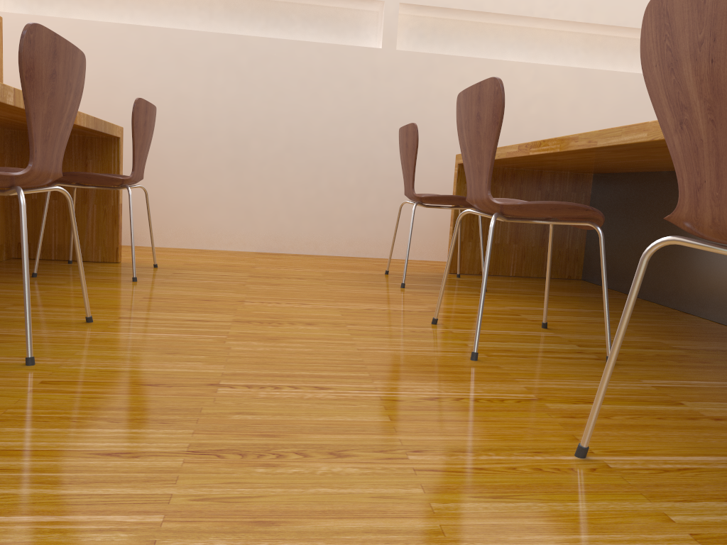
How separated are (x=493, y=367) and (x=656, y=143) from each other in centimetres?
69

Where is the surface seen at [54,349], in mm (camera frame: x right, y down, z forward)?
(-693, 173, 1411)

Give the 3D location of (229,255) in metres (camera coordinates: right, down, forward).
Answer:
(-0.72, -0.09, 3.40)

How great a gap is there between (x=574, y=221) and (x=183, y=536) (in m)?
1.30

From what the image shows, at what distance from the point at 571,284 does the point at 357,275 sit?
3.50ft

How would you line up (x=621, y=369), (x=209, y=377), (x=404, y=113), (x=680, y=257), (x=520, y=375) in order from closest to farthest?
(x=209, y=377), (x=520, y=375), (x=621, y=369), (x=680, y=257), (x=404, y=113)

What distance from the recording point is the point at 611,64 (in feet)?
13.2

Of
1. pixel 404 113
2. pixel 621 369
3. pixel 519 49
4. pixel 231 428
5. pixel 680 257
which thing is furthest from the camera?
pixel 519 49

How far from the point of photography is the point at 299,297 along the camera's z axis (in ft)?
7.43

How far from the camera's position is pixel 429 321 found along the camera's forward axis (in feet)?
6.51

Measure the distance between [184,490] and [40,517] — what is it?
0.17 metres

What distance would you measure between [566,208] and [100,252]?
2104mm

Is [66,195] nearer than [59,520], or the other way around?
[59,520]

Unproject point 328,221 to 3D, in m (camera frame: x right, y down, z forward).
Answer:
(-0.21, -0.30, 3.70)

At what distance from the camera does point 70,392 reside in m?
1.14

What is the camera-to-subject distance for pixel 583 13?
373cm

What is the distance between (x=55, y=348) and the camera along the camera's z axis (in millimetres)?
1417

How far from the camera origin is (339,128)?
364 centimetres

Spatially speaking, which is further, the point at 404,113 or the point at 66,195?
the point at 404,113

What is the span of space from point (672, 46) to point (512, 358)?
0.93 m

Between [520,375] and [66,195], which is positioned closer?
[520,375]

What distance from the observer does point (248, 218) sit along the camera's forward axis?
3639 millimetres

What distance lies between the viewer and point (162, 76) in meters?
3.47
